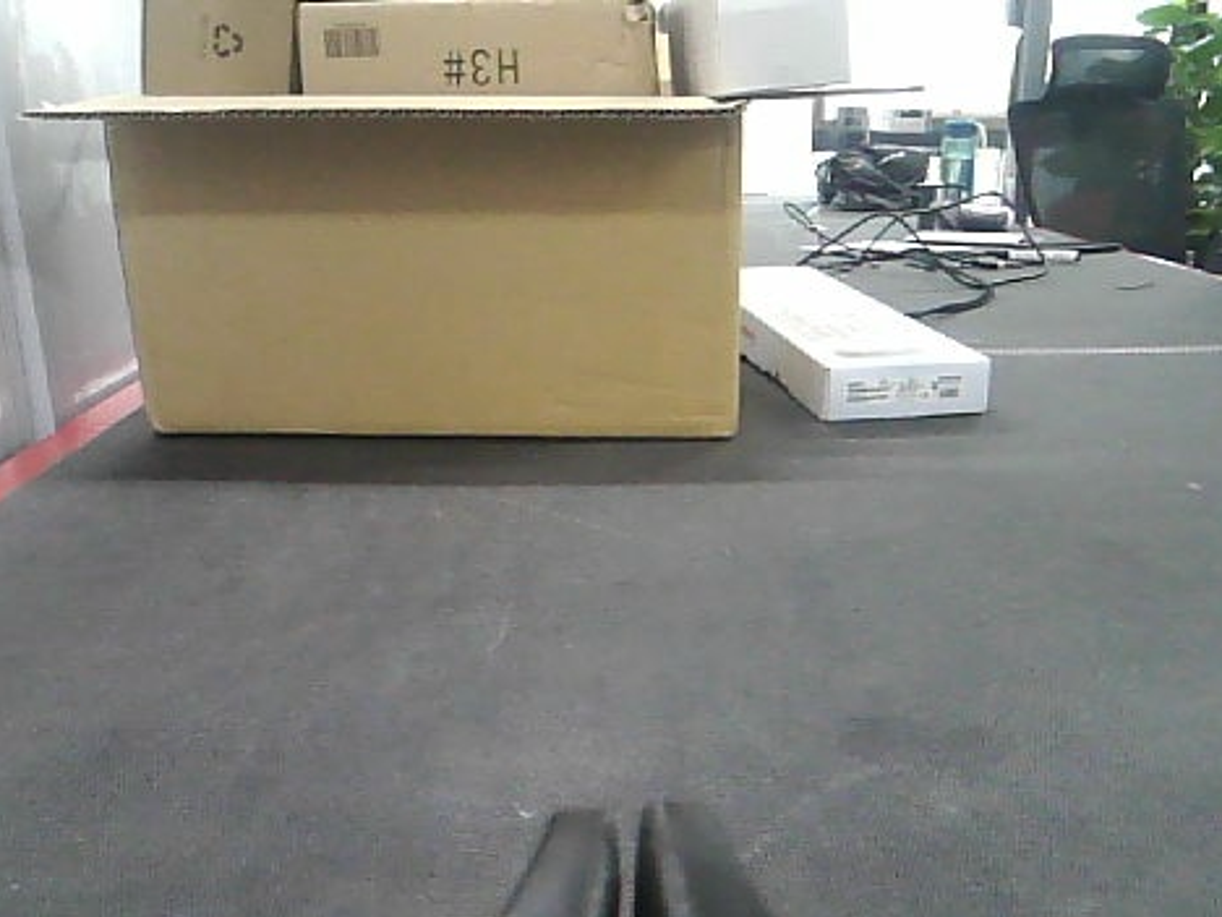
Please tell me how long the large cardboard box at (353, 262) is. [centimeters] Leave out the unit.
43.9
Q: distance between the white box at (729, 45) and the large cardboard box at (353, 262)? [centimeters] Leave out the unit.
30.4
